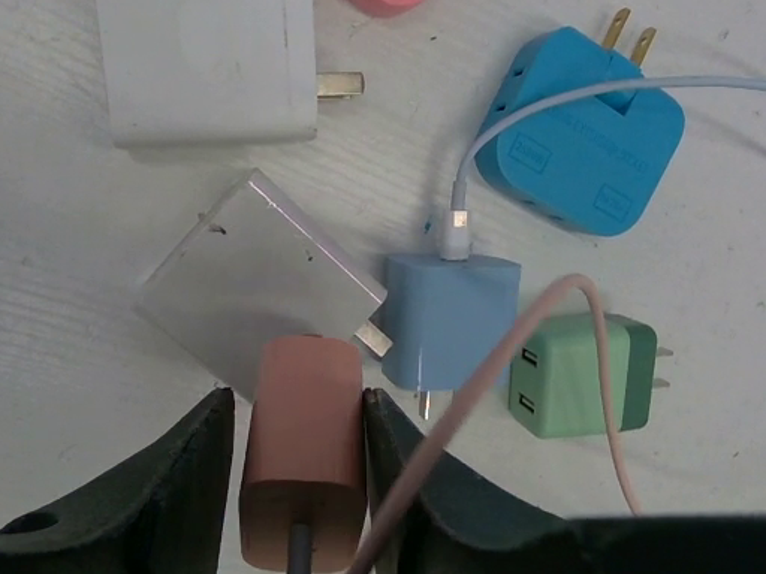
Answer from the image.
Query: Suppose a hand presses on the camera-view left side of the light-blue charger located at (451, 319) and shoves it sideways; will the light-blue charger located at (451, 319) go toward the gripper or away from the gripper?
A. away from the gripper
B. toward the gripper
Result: A
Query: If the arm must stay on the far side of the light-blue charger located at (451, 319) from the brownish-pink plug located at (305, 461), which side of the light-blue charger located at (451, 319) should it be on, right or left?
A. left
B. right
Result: B
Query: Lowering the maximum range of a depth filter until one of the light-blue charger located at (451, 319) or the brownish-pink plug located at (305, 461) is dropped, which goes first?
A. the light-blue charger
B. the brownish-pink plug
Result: A
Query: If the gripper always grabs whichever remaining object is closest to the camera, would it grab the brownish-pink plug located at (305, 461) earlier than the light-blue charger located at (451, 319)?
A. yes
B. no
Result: A
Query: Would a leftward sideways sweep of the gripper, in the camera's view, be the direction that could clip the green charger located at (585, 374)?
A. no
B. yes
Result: A
